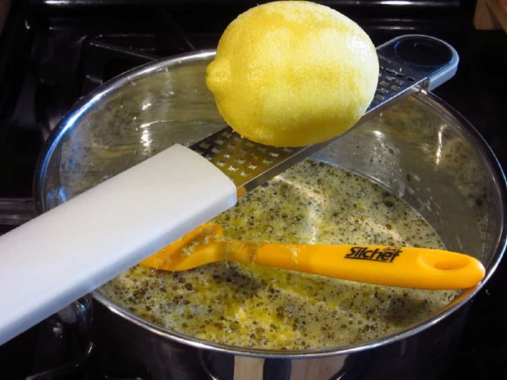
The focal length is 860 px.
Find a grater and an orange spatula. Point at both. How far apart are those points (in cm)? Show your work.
Grater: at (392, 87), depth ≈ 48.1 cm
Orange spatula: at (325, 261), depth ≈ 45.7 cm
Gap across the image ≈ 10.3 cm
Depth gap = 48.1 - 45.7 = 2.4 cm
Straight-line distance = √(gap across the image² + depth gap²) = √(10.3² + 2.4²) = 10.6 cm
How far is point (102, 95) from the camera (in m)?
0.528
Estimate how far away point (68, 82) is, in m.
0.603
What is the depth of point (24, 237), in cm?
37.4
